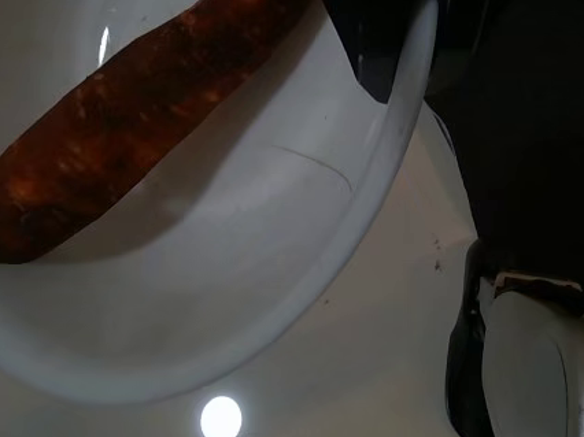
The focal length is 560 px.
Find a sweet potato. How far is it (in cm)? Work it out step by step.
Pixel: (126, 111)
Edge pixels: (115, 55), (188, 135)
Apparent size = √((188 - 115)² + (135 - 55)²) = 108 px
Real size ≈ 2.7 cm
Distance = focal length · real size / apparent size = 560 · 2.7 / 108 = 14.0 cm
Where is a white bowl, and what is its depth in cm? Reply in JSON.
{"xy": [167, 229], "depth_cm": 14.0}
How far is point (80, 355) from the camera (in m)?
0.117
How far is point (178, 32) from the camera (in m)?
0.131
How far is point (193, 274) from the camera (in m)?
0.130
